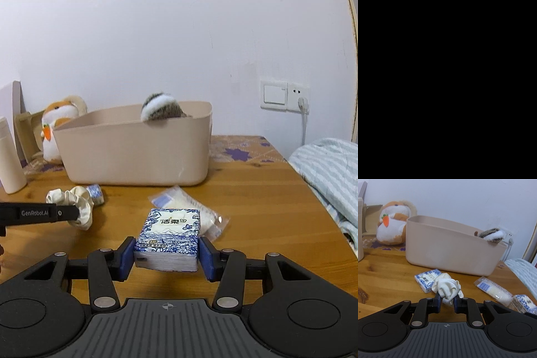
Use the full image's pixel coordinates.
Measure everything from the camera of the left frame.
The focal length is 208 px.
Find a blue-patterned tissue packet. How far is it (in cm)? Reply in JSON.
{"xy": [170, 239], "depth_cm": 13.5}
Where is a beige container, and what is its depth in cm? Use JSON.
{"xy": [132, 153], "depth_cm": 31.9}
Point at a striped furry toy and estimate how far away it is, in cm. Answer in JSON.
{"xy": [159, 108], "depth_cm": 26.0}
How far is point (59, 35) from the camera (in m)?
0.45
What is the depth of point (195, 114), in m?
0.45
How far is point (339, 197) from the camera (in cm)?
29.6
